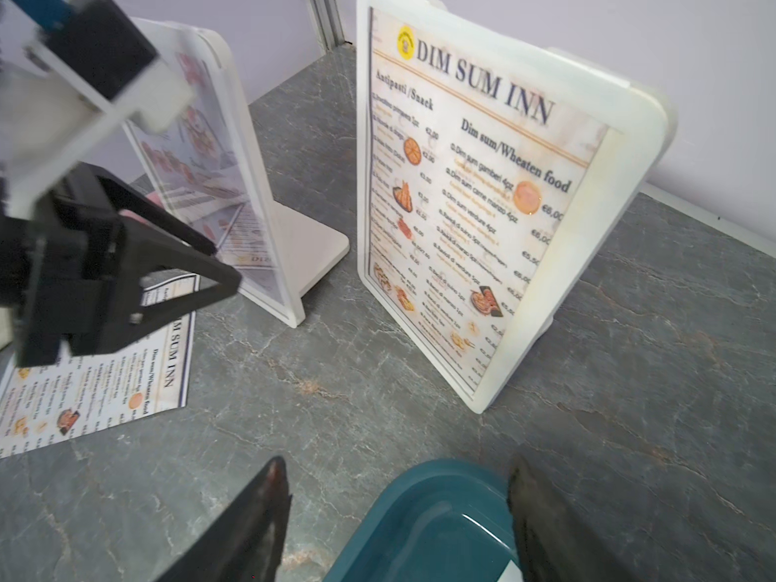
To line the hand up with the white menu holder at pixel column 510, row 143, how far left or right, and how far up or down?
Right 4.8 cm / up 7.6 cm

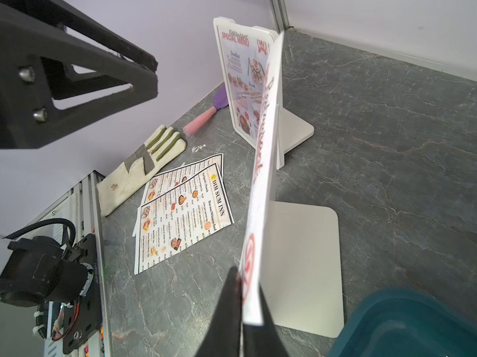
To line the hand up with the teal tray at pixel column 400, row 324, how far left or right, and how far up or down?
Right 17.2 cm / down 17.0 cm

